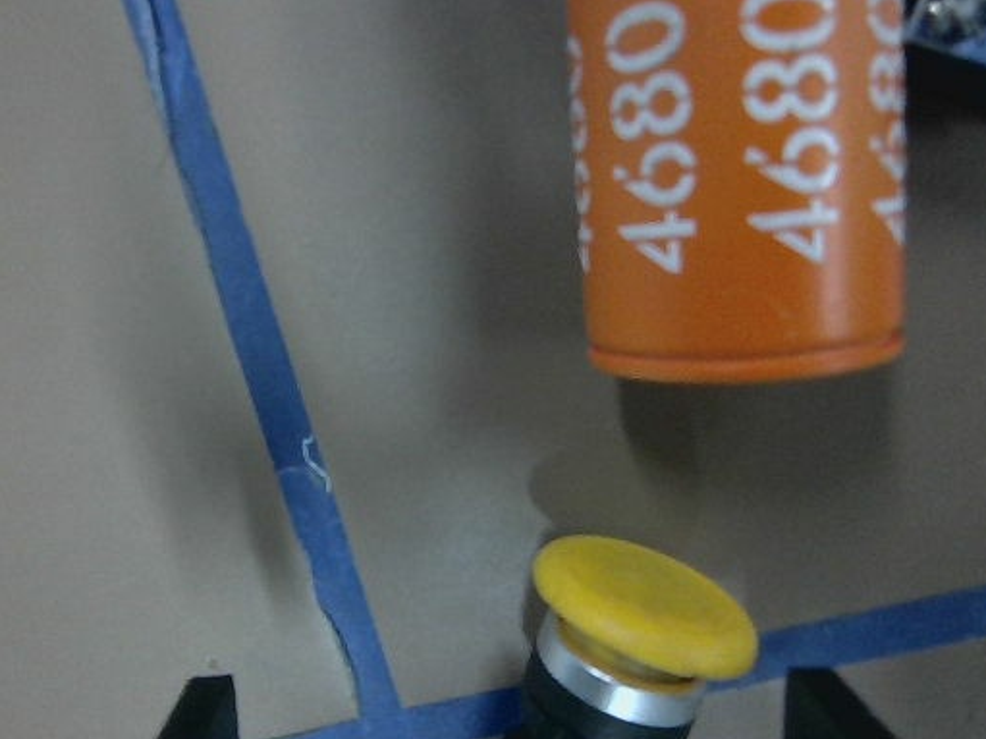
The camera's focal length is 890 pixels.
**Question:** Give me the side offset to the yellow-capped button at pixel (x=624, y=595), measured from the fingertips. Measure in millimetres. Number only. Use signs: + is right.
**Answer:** +18

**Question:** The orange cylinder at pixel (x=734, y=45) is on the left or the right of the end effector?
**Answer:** right

